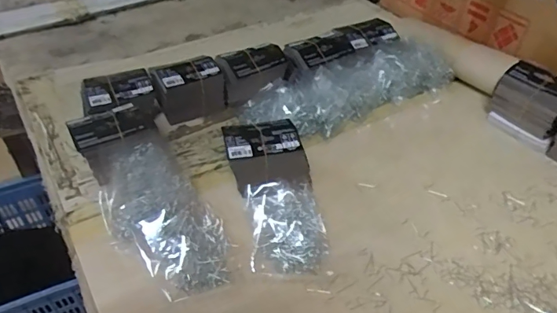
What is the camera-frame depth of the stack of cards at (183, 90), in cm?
72.1
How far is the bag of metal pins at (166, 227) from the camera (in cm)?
55.5
